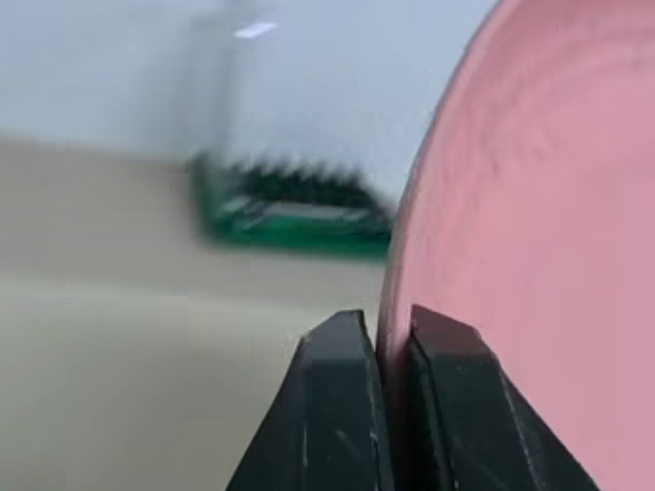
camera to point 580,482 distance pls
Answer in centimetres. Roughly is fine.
7 cm
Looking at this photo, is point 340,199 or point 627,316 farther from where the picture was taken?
point 340,199
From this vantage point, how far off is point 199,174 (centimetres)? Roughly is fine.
62 cm
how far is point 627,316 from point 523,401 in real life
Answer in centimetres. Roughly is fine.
8 cm
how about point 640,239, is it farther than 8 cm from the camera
yes
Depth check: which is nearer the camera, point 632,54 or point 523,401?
point 523,401
